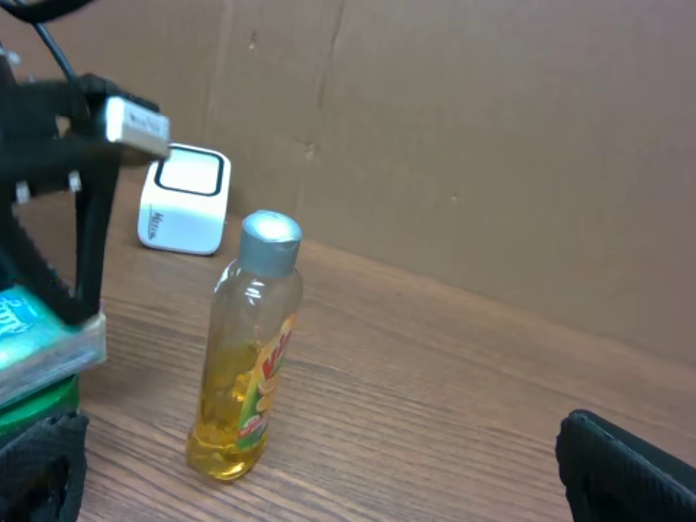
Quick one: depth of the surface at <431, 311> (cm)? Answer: Roughly 56.0 cm.
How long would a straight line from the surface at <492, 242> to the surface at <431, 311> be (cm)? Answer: Around 12.8 cm.
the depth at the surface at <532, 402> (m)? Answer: Around 0.448 m.
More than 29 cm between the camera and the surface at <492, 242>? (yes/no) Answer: Yes.
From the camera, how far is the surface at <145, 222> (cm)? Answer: 49.5 cm from the camera.
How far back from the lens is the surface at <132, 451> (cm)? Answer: Close to 28.6 cm.
